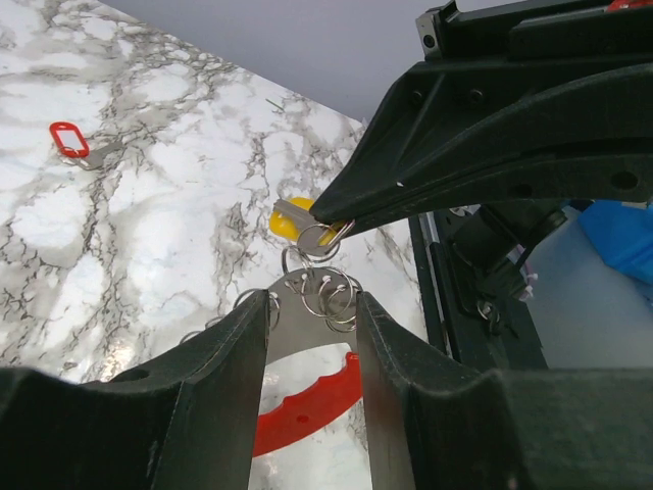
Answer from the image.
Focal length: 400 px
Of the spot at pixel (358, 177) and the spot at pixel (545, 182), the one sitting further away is the spot at pixel (358, 177).
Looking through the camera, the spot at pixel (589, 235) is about 29.2 inches away.
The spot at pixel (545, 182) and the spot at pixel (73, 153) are 14.3 inches apart.
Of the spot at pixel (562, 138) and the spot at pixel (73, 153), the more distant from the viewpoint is the spot at pixel (73, 153).
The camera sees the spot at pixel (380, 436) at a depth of 3.2 inches.
